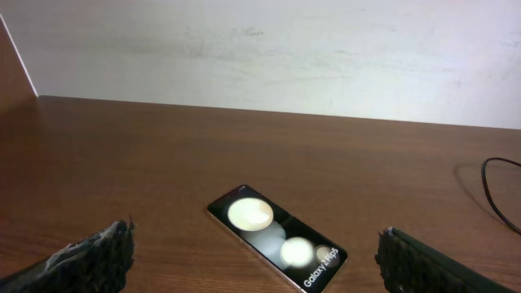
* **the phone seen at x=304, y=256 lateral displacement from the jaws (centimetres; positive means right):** +4.7
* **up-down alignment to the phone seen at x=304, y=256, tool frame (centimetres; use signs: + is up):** -15.8
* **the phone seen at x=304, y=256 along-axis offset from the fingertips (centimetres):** 13.2
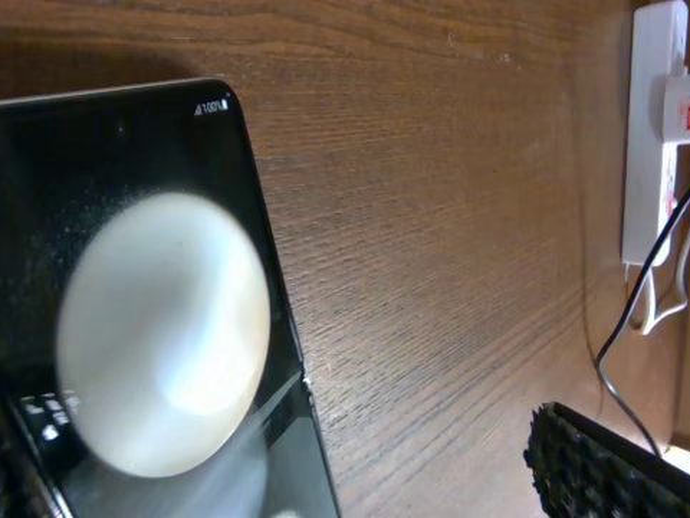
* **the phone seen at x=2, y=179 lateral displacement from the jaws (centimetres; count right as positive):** -4.7
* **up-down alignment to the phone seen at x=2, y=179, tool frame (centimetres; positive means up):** +5.2
